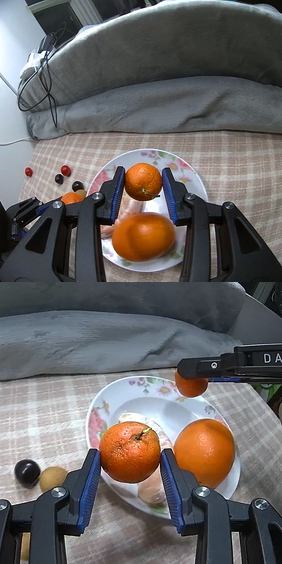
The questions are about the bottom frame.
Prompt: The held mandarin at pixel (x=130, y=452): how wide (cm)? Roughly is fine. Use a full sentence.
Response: The held mandarin at pixel (x=130, y=452) has a width of 4 centimetres.

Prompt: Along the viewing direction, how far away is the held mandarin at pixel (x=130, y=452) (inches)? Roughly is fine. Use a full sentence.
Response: Measured from the camera, the held mandarin at pixel (x=130, y=452) is 4 inches away.

